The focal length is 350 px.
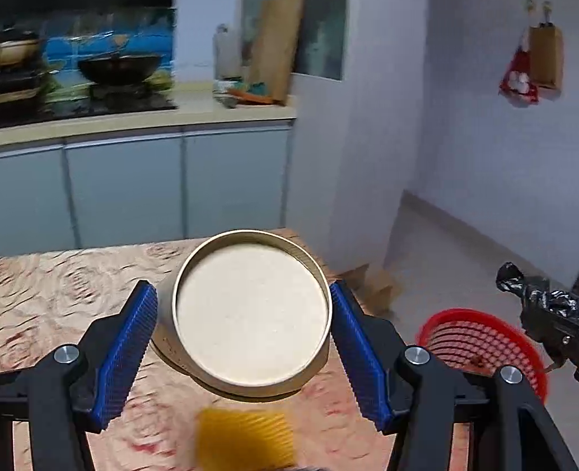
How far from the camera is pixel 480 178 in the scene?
1953 millimetres

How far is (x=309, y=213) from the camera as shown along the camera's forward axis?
116.9cm

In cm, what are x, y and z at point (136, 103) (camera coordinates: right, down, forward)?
(-49.5, -43.2, 99.5)

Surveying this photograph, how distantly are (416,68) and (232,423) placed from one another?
1.083 metres

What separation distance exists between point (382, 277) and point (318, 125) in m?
0.591

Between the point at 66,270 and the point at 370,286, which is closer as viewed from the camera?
the point at 66,270

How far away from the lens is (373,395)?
7.4cm

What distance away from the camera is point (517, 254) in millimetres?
1802

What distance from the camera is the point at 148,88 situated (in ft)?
3.642

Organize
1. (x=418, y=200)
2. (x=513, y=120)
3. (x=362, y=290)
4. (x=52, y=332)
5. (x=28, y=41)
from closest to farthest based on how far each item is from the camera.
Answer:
(x=52, y=332) < (x=28, y=41) < (x=362, y=290) < (x=513, y=120) < (x=418, y=200)

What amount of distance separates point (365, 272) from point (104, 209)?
941 millimetres

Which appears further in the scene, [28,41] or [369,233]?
[369,233]

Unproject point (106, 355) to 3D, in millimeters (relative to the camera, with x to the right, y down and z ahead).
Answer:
(-42, 30, 71)

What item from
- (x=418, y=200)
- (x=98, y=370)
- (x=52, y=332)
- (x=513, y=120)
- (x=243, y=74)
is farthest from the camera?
(x=418, y=200)

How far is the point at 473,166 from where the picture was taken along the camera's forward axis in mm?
1980

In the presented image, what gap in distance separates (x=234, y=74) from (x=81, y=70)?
0.681 metres

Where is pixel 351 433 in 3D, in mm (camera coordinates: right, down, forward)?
(63, 182, 279)

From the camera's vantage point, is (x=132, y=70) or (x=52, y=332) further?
(x=132, y=70)

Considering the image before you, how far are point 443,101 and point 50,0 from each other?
2284 millimetres

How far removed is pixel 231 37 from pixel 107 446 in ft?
5.007

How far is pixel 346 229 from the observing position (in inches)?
44.59

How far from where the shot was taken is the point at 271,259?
0.388 ft

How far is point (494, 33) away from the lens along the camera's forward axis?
1536 millimetres
